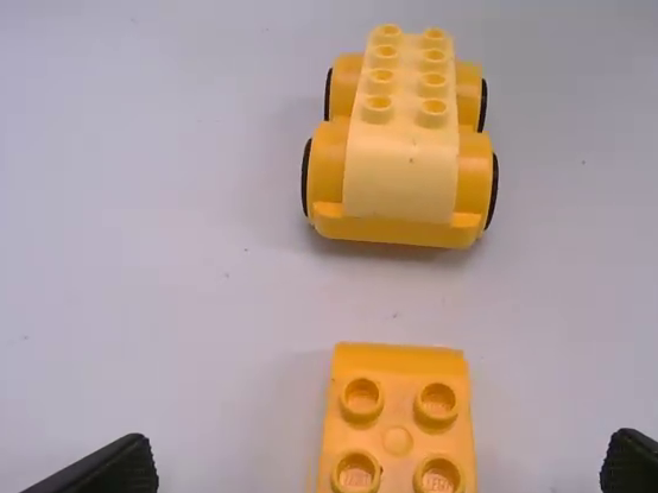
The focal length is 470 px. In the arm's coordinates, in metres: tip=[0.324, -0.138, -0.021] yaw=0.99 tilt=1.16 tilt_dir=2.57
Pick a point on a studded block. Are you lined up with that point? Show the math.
Studded block: at (396, 456)
Going straight down, the gripper lands at: (380, 457)
Gap right in the picture ≈ 0.003 m
Gap up in the picture ≈ -0.001 m
Picture right, in the arm's axes = (cos(yaw), sin(yaw)) = (cos(0.99), sin(0.99)) = (0.549, 0.836)
Picture up, in the arm's axes = (-sin(yaw), cos(yaw)) = (-0.836, 0.549)
Move = gap right × picture right + gap up × picture up = 0.003 × (0.549, 0.836) + (-0.001) × (-0.836, 0.549) = (0.002, 0.002) m
New position = tip + move = (0.324, -0.138) + (0.002, 0.002) = (0.326, -0.136) m
Distance to move = √(0.002² + 0.002²) = 0.003 m
Lined up (within 0.02 m)? 0.003 < 0.02, so yes
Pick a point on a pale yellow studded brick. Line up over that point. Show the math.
Pale yellow studded brick: at (403, 144)
Going straight down, the gripper lands at: (380, 457)
Gap right in the picture ≈ 0.007 m
Gap up in the picture ≈ 0.081 m
Picture right, in the arm's axes = (cos(yaw), sin(yaw)) = (cos(0.99), sin(0.99)) = (0.549, 0.836)
Picture up, in the arm's axes = (-sin(yaw), cos(yaw)) = (-0.836, 0.549)
Move = gap right × picture right + gap up × picture up = 0.007 × (0.549, 0.836) + 0.081 × (-0.836, 0.549) = (-0.064, 0.050) m
New position = tip + move = (0.324, -0.138) + (-0.064, 0.050) = (0.260, -0.088) m
Distance to move = √((-0.064)² + 0.050²) = 0.081 m
Lined up before the move (within 0.02 m)? 0.081 ≥ 0.02, so no
